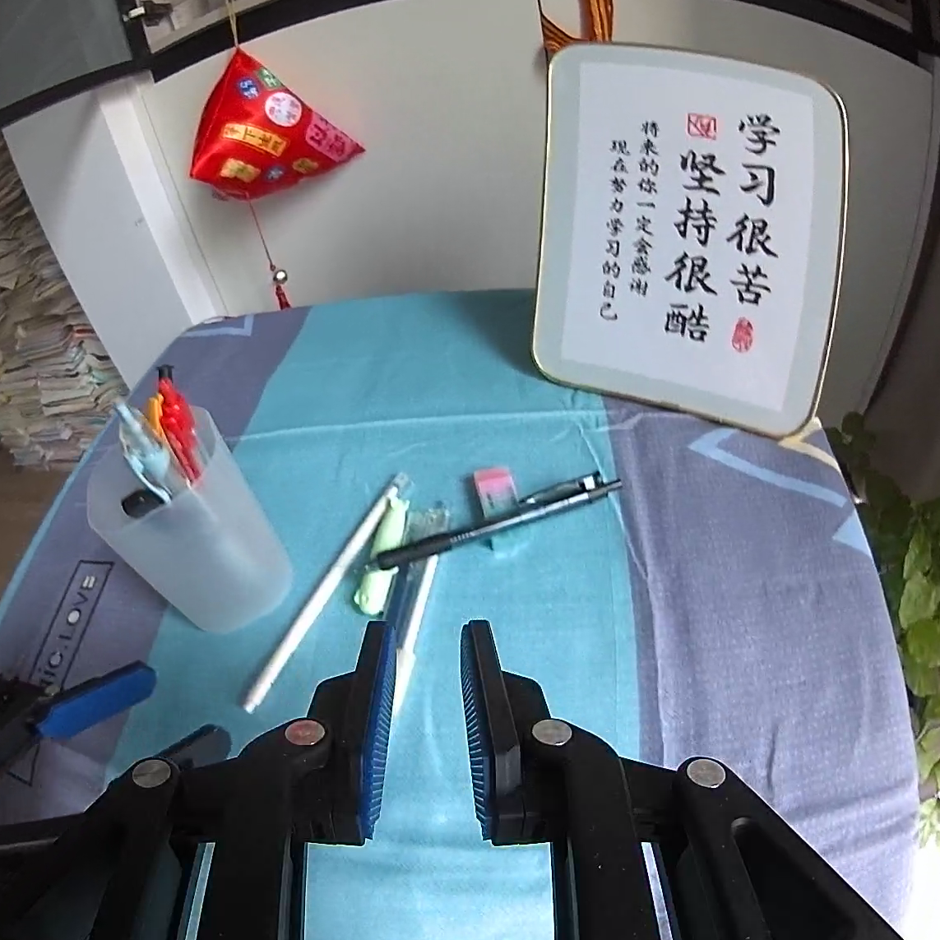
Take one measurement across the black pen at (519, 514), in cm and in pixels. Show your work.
Real size ≈ 12.5 cm
Edges: (376, 567), (610, 481)
Size in pixels = √((610 - 376)² + (567 - 481)²) = 249 px
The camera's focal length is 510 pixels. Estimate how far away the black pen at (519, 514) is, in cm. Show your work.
Distance = focal length · real size / size in pixels = 510 · 12.5 / 249 = 25.6 cm
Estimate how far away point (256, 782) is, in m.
0.06
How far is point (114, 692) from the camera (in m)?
0.17
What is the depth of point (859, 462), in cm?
43.3
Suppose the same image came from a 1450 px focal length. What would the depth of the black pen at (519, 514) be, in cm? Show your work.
Distance = focal length · real size / size in pixels = 1450 · 12.5 / 249 = 72.8 cm
